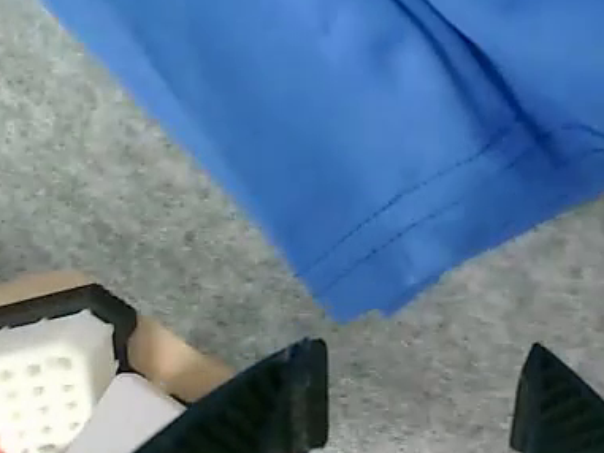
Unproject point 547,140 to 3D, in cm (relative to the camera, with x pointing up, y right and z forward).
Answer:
(1.9, 5.3, 15.0)

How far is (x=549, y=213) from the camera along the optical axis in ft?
0.517

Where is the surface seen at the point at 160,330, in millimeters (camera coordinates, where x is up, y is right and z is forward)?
(-31, -41, 216)

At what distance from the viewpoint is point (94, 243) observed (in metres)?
0.201

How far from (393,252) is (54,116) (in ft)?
0.291

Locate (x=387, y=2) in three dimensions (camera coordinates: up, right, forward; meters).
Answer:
(0.045, 0.017, 0.144)

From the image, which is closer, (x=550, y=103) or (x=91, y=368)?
(x=550, y=103)

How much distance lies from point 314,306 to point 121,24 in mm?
84

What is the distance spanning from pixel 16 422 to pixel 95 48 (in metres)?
0.123

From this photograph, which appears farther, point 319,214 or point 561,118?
point 319,214

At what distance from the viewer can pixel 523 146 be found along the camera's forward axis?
15.1 cm

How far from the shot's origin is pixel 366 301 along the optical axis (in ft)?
0.587

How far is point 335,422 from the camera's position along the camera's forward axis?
21.5 centimetres

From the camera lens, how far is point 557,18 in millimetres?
134

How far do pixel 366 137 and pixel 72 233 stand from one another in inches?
3.53

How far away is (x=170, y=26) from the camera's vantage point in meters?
0.160

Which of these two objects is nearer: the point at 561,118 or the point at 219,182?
the point at 561,118

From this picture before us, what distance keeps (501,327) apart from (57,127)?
12.2cm

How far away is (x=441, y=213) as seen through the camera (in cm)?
16.2

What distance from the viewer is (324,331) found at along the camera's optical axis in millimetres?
197

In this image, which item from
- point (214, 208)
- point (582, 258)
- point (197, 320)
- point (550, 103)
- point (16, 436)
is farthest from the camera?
point (16, 436)

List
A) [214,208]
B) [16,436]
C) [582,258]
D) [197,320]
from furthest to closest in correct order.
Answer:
[16,436], [197,320], [214,208], [582,258]

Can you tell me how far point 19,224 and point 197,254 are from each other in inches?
1.99
